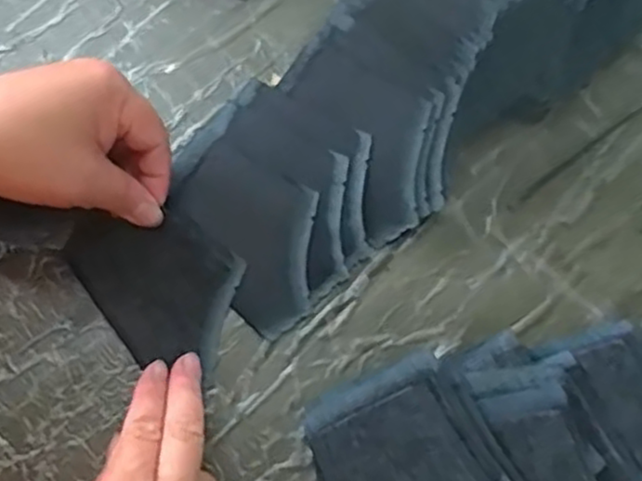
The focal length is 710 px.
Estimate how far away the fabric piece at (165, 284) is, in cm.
37.0
